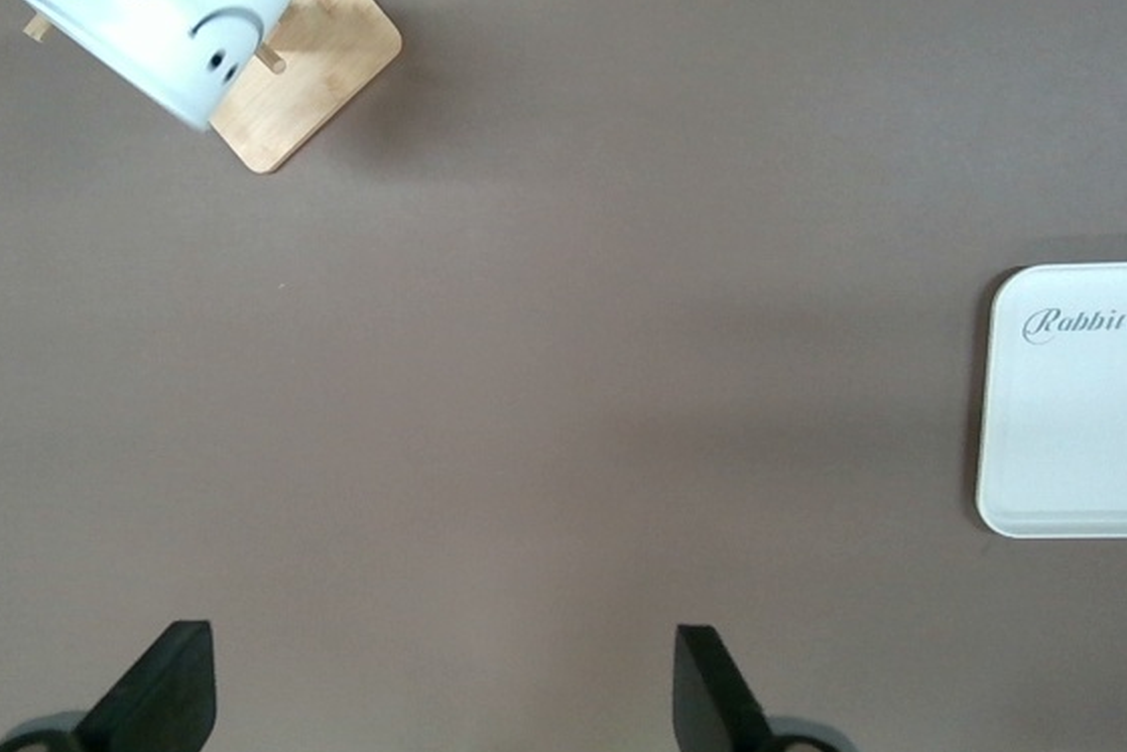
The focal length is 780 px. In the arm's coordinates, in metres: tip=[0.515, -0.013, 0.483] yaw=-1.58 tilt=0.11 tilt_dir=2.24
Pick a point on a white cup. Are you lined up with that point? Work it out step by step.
White cup: pixel (186, 35)
Going straight down, the gripper lands at: (535, 351)
Offset right in the picture: about -0.142 m
Offset up in the picture: about 0.184 m
Picture right, in the arm's axes = (cos(yaw), sin(yaw)) = (cos(-1.58), sin(-1.58)) = (-0.009, -1.000)
Picture up, in the arm's axes = (-sin(yaw), cos(yaw)) = (1.000, -0.009)
Move = offset right * picture right + offset up * picture up = -0.142 * (-0.009, -1.000) + 0.184 * (1.000, -0.009) = (0.185, 0.140) m
Target = tip + move = (0.515, -0.013) + (0.185, 0.140) = (0.700, 0.127) m
Distance to move = sqrt(0.185^2 + 0.140^2) = 0.232 m
Lined up (within 0.02 m)? 0.232 >= 0.02, so no
